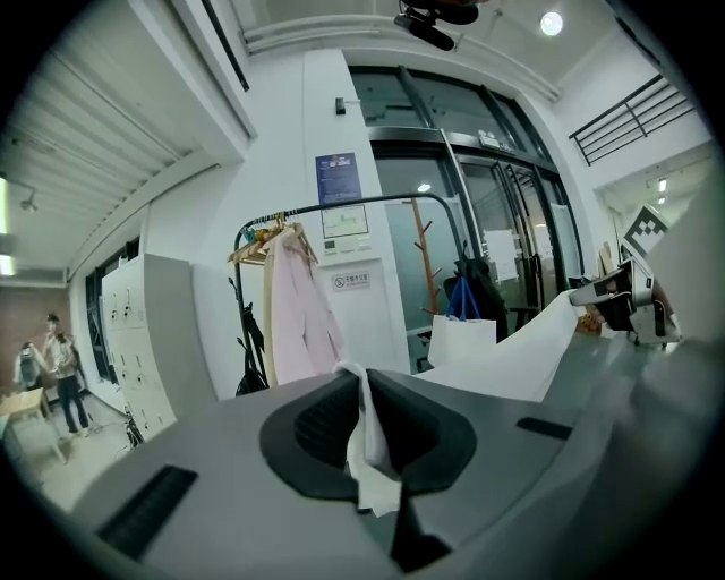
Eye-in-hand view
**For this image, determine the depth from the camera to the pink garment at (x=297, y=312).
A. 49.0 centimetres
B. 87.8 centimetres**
A

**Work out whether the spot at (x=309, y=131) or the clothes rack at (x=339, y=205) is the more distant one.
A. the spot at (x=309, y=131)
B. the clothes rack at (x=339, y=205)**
A

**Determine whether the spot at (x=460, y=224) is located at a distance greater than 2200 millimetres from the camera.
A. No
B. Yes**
A

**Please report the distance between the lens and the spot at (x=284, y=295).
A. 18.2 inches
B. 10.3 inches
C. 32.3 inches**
A

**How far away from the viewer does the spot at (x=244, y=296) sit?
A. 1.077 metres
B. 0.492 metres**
A

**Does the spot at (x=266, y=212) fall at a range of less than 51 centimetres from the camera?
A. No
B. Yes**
A

